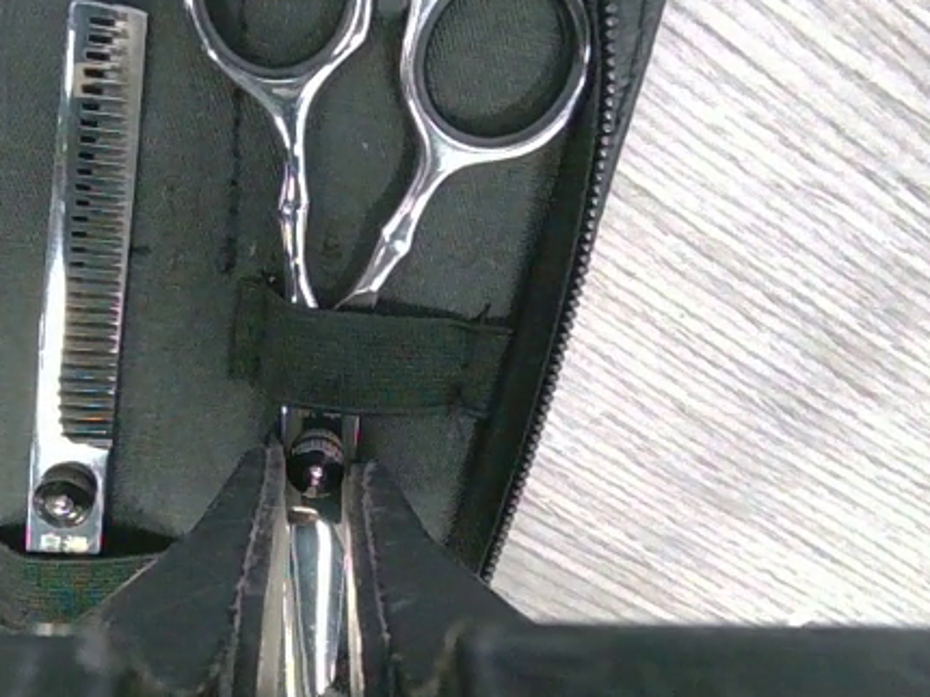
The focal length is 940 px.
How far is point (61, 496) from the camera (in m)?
0.157
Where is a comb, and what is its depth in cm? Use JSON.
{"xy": [102, 72], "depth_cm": 13.7}
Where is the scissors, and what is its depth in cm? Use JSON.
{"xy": [312, 596], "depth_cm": 16.5}
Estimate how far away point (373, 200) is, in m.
0.144
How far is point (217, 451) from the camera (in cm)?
16.0
